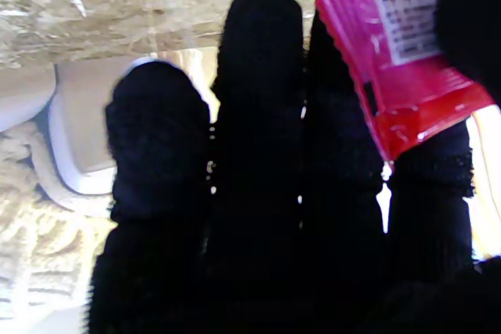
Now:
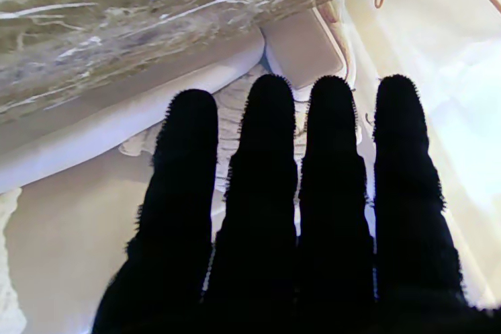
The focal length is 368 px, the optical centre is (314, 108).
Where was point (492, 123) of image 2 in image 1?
hidden
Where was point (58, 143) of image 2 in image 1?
out of view
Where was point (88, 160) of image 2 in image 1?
out of view
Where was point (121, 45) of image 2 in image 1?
out of view
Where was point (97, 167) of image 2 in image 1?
out of view
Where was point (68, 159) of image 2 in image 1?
out of view
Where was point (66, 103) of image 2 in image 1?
out of view
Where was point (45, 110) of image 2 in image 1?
out of view
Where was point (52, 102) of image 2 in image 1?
out of view
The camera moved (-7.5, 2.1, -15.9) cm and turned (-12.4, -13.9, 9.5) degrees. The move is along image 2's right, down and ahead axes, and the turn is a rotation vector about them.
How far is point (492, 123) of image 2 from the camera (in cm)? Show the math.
Same point in image 1: hidden, so can't triangulate
Estimated depth ~ 58.5 cm
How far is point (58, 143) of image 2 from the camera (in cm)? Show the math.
Same point in image 1: out of view, so can't triangulate
Estimated depth ~ 45.4 cm
